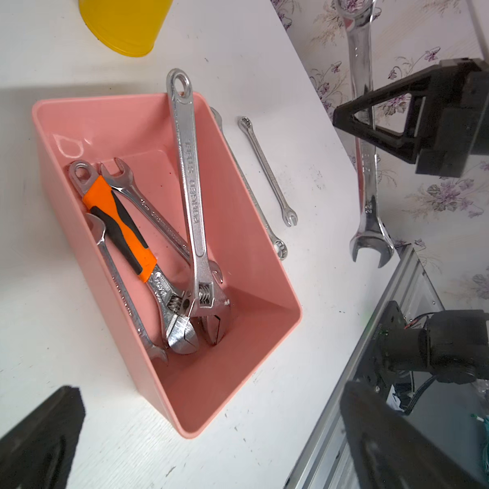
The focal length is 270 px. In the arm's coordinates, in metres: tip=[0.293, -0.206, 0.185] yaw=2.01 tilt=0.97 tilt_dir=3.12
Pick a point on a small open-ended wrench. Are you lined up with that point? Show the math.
Small open-ended wrench: at (157, 350)
Going straight down, the gripper lands at: (100, 370)
Error right in the picture ~ 0.047 m
Error up in the picture ~ 0.015 m
Picture right, in the arm's axes = (cos(yaw), sin(yaw)) = (cos(2.01), sin(2.01)) = (-0.425, 0.905)
Picture up, in the arm's axes = (-sin(yaw), cos(yaw)) = (-0.905, -0.425)
Move = error right * picture right + error up * picture up = 0.047 * (-0.425, 0.905) + 0.015 * (-0.905, -0.425) = (-0.034, 0.036) m
New position = tip + move = (0.293, -0.206) + (-0.034, 0.036) = (0.259, -0.170) m
Distance to move = sqrt((-0.034)**2 + 0.036**2) = 0.050 m
Lined up (within 0.02 m)? 0.050 >= 0.02, so no
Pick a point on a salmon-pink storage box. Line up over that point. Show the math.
Salmon-pink storage box: at (92, 129)
Going straight down, the gripper lands at: (100, 370)
Error right in the picture ~ -0.043 m
Error up in the picture ~ 0.181 m
Picture right, in the arm's axes = (cos(yaw), sin(yaw)) = (cos(2.01), sin(2.01)) = (-0.425, 0.905)
Picture up, in the arm's axes = (-sin(yaw), cos(yaw)) = (-0.905, -0.425)
Move = error right * picture right + error up * picture up = -0.043 * (-0.425, 0.905) + 0.181 * (-0.905, -0.425) = (-0.146, -0.116) m
New position = tip + move = (0.293, -0.206) + (-0.146, -0.116) = (0.147, -0.322) m
Distance to move = sqrt((-0.146)**2 + (-0.116)**2) = 0.186 m
Already lined up (within 0.02 m)? 0.186 >= 0.02, so no
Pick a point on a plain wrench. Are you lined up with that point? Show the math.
Plain wrench: at (244, 123)
Going straight down, the gripper lands at: (100, 370)
Error right in the picture ~ 0.167 m
Error up in the picture ~ 0.327 m
Picture right, in the arm's axes = (cos(yaw), sin(yaw)) = (cos(2.01), sin(2.01)) = (-0.425, 0.905)
Picture up, in the arm's axes = (-sin(yaw), cos(yaw)) = (-0.905, -0.425)
Move = error right * picture right + error up * picture up = 0.167 * (-0.425, 0.905) + 0.327 * (-0.905, -0.425) = (-0.367, 0.012) m
New position = tip + move = (0.293, -0.206) + (-0.367, 0.012) = (-0.074, -0.194) m
Distance to move = sqrt((-0.367)**2 + 0.012**2) = 0.367 m
Lined up (within 0.02 m)? 0.367 >= 0.02, so no
